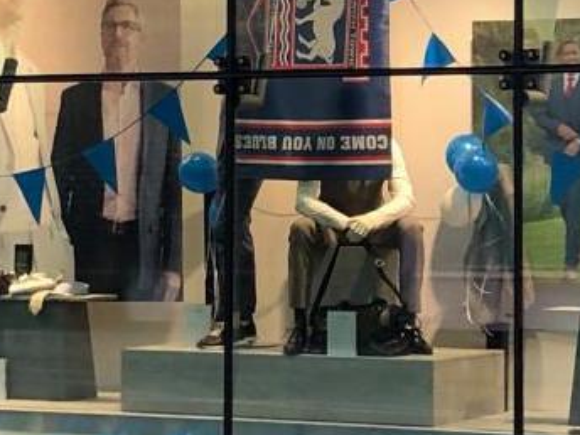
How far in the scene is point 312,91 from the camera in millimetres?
9896

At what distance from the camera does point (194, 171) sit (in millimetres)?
10182

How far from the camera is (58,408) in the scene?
10.5 m

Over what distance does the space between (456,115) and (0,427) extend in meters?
3.04

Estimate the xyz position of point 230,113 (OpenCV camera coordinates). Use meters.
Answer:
(-0.30, -0.53, 10.07)

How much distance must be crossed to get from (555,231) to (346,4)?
1.56 meters

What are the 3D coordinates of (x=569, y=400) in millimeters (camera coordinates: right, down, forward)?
(1326, 870, 9359)

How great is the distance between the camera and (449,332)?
9624 millimetres

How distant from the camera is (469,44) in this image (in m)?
9.51

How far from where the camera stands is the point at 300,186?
9977mm

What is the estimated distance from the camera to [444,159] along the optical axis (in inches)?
379

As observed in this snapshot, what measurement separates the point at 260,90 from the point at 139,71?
28.2 inches

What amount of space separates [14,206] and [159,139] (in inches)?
36.9

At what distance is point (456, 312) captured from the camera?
9.62m

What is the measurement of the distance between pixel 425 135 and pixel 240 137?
101cm

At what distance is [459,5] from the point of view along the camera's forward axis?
31.3ft

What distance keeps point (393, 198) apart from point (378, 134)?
1.07ft

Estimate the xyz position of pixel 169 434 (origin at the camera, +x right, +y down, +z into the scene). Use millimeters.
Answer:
(-616, 1110, 10185)
